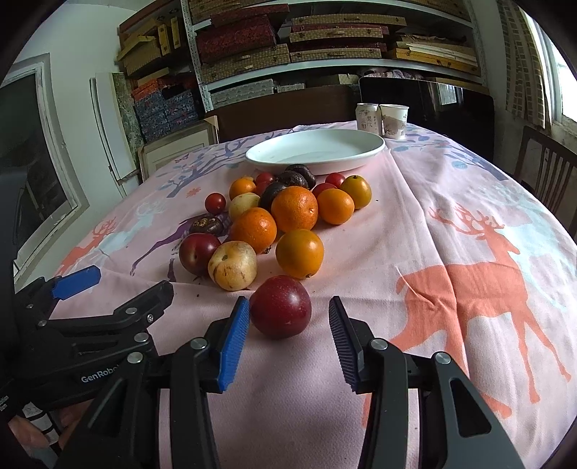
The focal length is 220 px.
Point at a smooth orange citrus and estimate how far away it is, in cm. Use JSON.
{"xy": [299, 251], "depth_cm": 16.3}
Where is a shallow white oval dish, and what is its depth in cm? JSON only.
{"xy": [327, 150], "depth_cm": 41.9}
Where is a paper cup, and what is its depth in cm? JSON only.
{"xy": [393, 114], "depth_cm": 41.6}
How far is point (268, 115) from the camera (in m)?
1.145
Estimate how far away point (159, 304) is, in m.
0.118
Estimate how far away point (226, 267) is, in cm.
16.3
